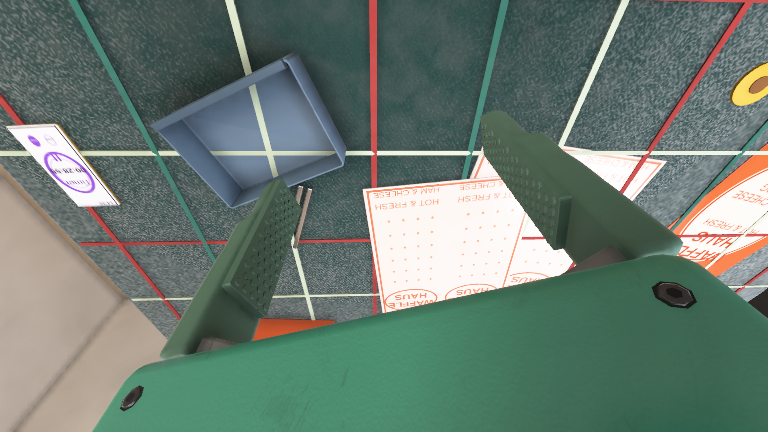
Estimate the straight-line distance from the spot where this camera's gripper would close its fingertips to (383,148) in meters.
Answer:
0.344

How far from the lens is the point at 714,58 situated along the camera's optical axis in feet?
1.318

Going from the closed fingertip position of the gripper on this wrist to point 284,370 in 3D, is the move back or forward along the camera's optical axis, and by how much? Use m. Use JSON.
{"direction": "back", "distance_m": 0.097}

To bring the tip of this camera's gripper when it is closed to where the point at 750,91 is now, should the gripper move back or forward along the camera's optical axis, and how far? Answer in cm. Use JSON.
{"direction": "forward", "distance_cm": 28.7}

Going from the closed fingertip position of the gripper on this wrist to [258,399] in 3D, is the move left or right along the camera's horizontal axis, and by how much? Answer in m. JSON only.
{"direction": "left", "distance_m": 0.020}

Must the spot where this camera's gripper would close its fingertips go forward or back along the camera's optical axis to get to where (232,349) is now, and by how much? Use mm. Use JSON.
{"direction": "back", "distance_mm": 89}

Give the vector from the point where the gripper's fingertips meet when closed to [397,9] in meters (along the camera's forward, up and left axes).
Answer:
(0.211, 0.244, -0.019)

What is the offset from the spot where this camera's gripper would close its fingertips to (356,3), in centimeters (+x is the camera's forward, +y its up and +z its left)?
(20.6, 24.8, 3.4)

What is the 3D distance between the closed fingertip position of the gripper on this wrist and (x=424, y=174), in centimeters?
37.8

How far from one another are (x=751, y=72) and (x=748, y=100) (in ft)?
0.167

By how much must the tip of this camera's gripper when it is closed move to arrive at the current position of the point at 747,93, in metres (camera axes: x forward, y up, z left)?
(0.290, 0.170, -0.583)

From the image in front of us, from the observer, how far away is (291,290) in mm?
712

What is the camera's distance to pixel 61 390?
1.449 metres

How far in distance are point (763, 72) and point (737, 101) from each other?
0.141 feet

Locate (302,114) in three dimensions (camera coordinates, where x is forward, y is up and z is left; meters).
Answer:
(0.431, 0.161, 0.129)

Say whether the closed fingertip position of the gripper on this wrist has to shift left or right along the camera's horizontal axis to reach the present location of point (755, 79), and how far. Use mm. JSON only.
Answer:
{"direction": "right", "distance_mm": 578}

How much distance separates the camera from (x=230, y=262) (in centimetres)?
9.9

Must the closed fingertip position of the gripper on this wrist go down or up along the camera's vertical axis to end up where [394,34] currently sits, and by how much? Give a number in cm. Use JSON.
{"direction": "up", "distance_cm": 22.3}

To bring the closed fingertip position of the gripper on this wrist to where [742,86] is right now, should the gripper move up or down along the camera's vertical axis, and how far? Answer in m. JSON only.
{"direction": "up", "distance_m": 0.178}

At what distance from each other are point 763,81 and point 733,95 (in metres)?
0.035
